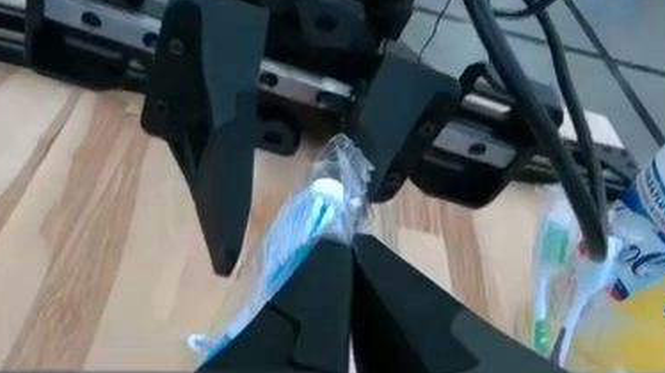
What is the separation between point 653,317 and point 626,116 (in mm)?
2699

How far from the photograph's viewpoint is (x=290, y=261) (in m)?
0.111

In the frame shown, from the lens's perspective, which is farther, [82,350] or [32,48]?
[82,350]

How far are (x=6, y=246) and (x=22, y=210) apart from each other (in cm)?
3.5

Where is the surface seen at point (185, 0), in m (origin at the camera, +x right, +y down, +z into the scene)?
(-0.042, -0.053, 0.159)

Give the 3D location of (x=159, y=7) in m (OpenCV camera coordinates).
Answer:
(-0.058, -0.060, 0.188)

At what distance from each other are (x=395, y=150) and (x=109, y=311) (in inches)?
11.35

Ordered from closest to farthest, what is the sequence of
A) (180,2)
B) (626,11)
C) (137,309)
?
(180,2) < (137,309) < (626,11)

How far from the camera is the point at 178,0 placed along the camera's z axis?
6.27 inches

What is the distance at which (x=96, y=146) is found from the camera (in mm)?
489

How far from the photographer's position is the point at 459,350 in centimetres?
6.5

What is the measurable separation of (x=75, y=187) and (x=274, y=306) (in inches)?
16.75

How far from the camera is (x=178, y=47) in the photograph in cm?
16.9

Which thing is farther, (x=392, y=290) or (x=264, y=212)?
(x=264, y=212)

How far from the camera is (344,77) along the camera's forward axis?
200 millimetres

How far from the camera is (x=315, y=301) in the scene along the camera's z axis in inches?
3.03

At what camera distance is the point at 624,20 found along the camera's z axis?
12.088ft

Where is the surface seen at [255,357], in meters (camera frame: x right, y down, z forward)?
(-0.008, 0.018, 0.062)

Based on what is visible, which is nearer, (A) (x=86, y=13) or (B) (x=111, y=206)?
(A) (x=86, y=13)

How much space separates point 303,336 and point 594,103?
117.84 inches

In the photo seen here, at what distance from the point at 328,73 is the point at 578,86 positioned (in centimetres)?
294.9

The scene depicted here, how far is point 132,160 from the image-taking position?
0.489 m

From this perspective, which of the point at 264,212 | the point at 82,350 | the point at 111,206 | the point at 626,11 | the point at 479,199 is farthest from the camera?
the point at 626,11
